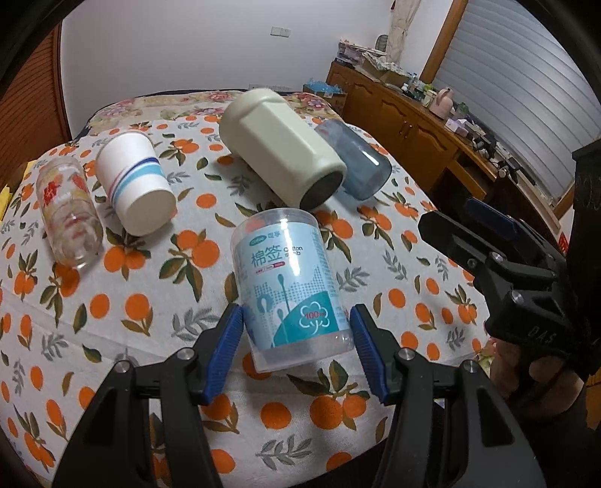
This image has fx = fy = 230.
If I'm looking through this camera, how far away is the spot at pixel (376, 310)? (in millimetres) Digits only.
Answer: 194
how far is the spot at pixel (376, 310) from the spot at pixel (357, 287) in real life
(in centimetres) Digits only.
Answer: 2.8
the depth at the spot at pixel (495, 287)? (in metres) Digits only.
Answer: 0.068
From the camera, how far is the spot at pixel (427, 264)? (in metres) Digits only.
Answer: 0.249
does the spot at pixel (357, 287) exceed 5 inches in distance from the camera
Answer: yes
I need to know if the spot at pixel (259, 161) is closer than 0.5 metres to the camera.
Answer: yes
